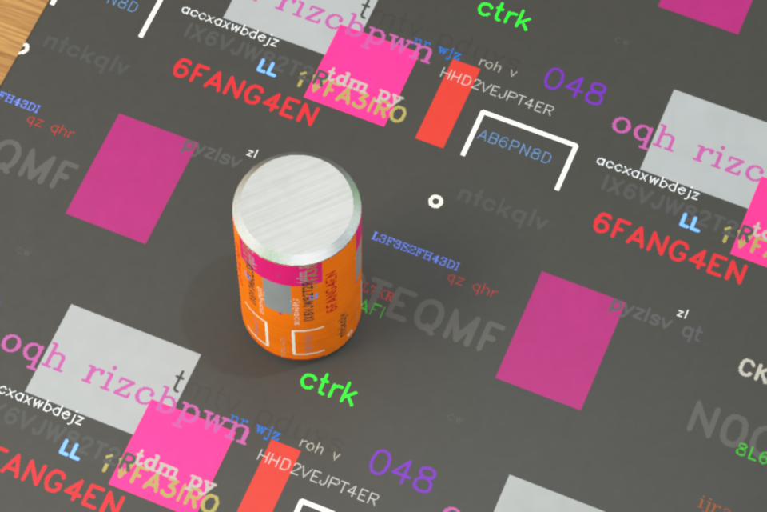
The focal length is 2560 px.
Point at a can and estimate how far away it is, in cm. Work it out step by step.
Pixel: (299, 254)
Edge pixels: (236, 256), (360, 256)
Span in pixels = 360 − 236 = 124 px
Real span ≈ 6.4 cm
Distance from the camera = focal length × real span ÷ span in pixels = 2560 × 6.4 ÷ 124 = 132.1 cm
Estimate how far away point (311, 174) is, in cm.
131.3
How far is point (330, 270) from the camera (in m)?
1.31
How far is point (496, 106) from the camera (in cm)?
147.4
